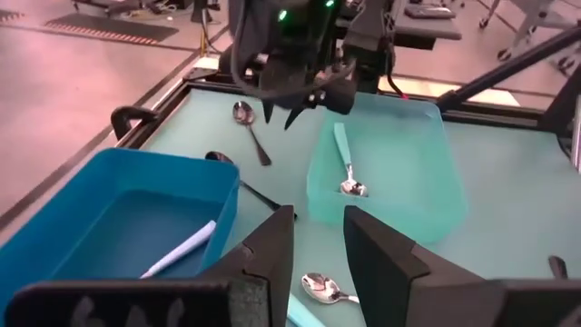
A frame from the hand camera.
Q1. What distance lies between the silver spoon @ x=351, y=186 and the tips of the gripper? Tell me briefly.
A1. Estimated at 32 cm.

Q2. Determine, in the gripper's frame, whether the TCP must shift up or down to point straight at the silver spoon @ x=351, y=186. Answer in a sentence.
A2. The gripper should go down.

